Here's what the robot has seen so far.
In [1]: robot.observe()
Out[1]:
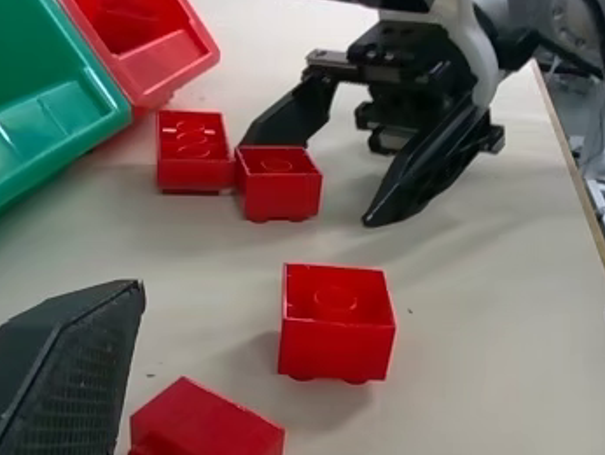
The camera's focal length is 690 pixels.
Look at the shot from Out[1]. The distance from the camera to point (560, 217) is 32.2 cm.
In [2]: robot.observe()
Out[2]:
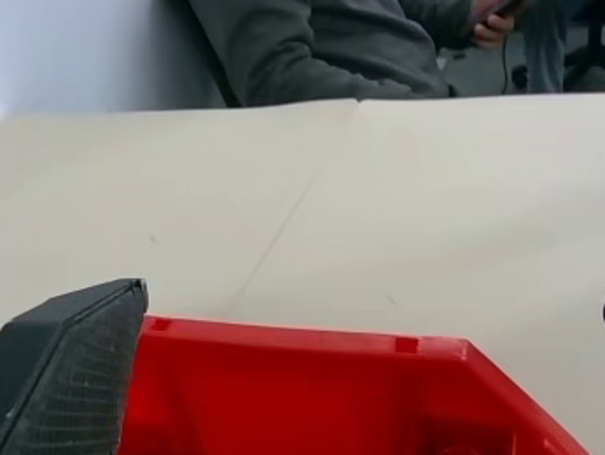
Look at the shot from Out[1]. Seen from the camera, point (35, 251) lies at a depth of 25.3 cm.
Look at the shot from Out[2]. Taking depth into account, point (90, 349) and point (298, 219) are 41.1 cm apart.
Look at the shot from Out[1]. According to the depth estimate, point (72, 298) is 8.9 cm from the camera.
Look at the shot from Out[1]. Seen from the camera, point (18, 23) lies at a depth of 30.6 cm.
